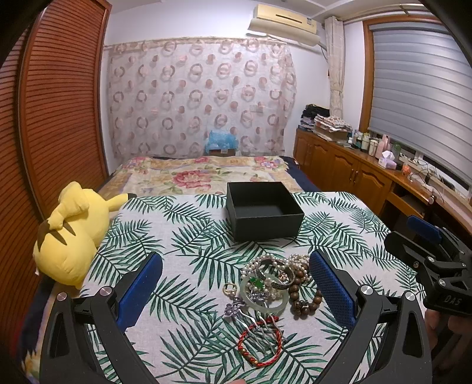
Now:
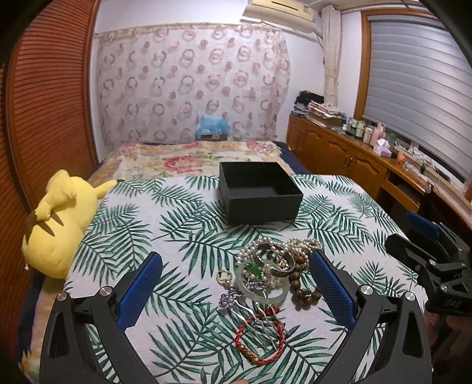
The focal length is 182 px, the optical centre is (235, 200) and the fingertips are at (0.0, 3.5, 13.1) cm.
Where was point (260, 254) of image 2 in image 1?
[263, 268]
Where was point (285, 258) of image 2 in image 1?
[286, 272]
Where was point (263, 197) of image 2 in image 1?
[267, 217]
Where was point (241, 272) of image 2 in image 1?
[245, 285]
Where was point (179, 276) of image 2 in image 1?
[189, 287]
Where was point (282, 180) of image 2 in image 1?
[285, 199]
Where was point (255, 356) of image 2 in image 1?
[255, 359]
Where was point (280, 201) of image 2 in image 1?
[283, 220]
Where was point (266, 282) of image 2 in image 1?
[267, 294]
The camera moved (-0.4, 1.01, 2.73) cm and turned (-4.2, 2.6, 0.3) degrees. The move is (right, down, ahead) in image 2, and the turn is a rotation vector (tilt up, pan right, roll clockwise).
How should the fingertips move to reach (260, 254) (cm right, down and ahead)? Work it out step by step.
Match in image 1: (263, 268)
Lens distortion: small
Corrected for the turn = (263, 268) rotated by (4.2, -2.6, -0.3) degrees = (254, 253)
Parallax in x = 254 − 260 = -6 px, too small to triangulate
Depth ≈ 26.0 cm
Right of the camera ≈ 3.6 cm
Down from the camera ≈ 7.9 cm
Offset = (right, down, depth) − fingertips = (3.6, 7.9, 26.0) − (0.0, 3.5, 13.1) = (3.6, 4.4, 12.9) cm
Between the fingers? no
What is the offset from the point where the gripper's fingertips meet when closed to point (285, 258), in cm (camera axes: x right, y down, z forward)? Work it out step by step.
Match in image 1: (286, 272)
Lens distortion: small
Corrected for the turn = (286, 272) rotated by (4.2, -2.6, -0.3) degrees = (276, 256)
Parallax in x = 276 − 285 = -9 px, too small to triangulate
Depth ≈ 24.8 cm
Right of the camera ≈ 7.2 cm
Down from the camera ≈ 8.3 cm
Offset = (right, down, depth) − fingertips = (7.2, 8.3, 24.8) − (0.0, 3.5, 13.1) = (7.2, 4.8, 11.7) cm
Between the fingers? no
